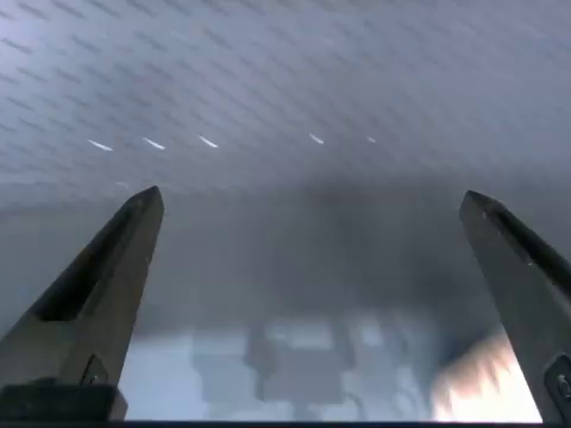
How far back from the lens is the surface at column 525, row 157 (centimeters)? 45.4 cm
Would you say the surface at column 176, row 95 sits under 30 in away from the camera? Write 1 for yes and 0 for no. 1
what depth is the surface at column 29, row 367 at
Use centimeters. 6.4 cm
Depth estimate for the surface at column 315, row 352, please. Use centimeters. 33.5 cm
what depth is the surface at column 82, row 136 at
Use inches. 15.3 in
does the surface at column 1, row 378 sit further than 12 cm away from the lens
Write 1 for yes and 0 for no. 0
